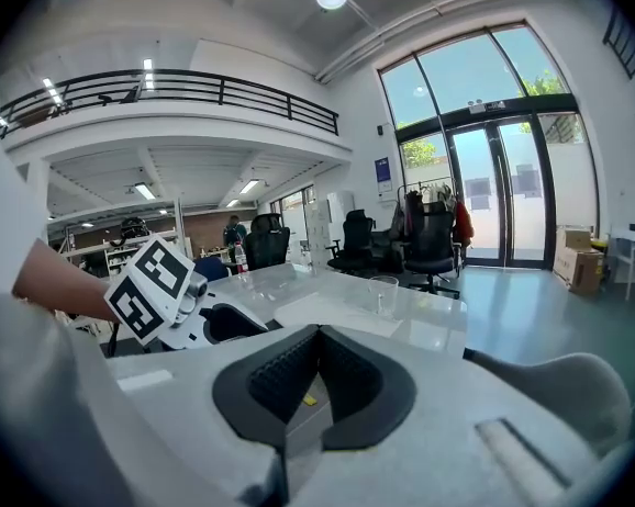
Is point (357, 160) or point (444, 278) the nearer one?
point (444, 278)

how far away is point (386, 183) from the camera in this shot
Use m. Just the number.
2.94

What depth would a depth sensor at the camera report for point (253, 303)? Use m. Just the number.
0.63

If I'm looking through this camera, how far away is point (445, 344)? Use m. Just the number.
0.28

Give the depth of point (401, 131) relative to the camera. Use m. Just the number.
2.60

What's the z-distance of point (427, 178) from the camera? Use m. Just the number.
2.55

